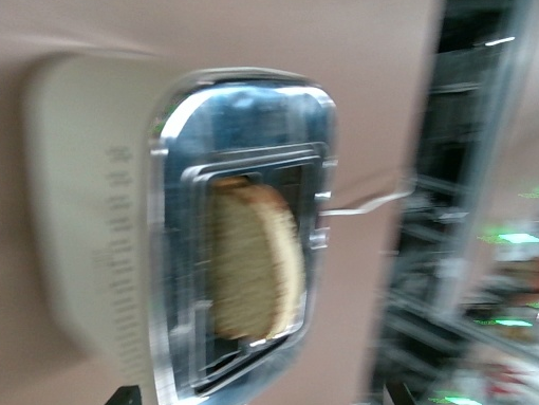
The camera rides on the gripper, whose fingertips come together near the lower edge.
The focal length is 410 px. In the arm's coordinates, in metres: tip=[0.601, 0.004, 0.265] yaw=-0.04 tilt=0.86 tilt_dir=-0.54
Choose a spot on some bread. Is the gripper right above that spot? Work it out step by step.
Bread: at (256, 258)
Going straight down, the gripper lands at: (125, 279)
Gap right in the image ≈ 0.059 m
Gap up in the image ≈ 0.008 m
Image right, in the arm's axes = (cos(yaw), sin(yaw)) = (cos(-0.04), sin(-0.04)) = (0.999, -0.040)
Image up, in the arm's axes = (-sin(yaw), cos(yaw)) = (0.040, 0.999)
Move = gap right × image right + gap up × image up = 0.059 × (0.999, -0.040) + 0.008 × (0.040, 0.999) = (0.059, 0.006) m
Goal = tip + move = (0.601, 0.004) + (0.059, 0.006) = (0.660, 0.010) m
Length of the move = √(0.059² + 0.006²) = 0.059 m
Lined up (within 0.02 m)? 0.059 ≥ 0.02, so no
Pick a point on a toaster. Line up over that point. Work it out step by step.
Toaster: at (87, 229)
Going straight down, the gripper lands at: (125, 279)
Gap right in the image ≈ 0.001 m
Gap up in the image ≈ 0.015 m
Image right, in the arm's axes = (cos(yaw), sin(yaw)) = (cos(-0.04), sin(-0.04)) = (0.999, -0.040)
Image up, in the arm's axes = (-sin(yaw), cos(yaw)) = (0.040, 0.999)
Move = gap right × image right + gap up × image up = 0.001 × (0.999, -0.040) + 0.015 × (0.040, 0.999) = (0.002, 0.015) m
Goal = tip + move = (0.601, 0.004) + (0.002, 0.015) = (0.603, 0.019) m
Length of the move = √(0.002² + 0.015²) = 0.015 m
Lined up to begin with (within 0.02 m)? 0.015 < 0.02, so yes
